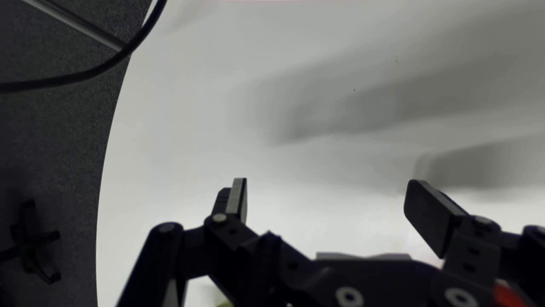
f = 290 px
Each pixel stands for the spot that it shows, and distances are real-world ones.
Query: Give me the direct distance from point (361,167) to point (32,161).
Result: 250.2 centimeters
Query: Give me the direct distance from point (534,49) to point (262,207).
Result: 17.9 centimeters
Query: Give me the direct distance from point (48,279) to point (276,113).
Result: 262.3 centimeters
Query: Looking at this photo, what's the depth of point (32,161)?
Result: 202.3 centimeters
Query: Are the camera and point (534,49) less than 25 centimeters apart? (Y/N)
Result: Y
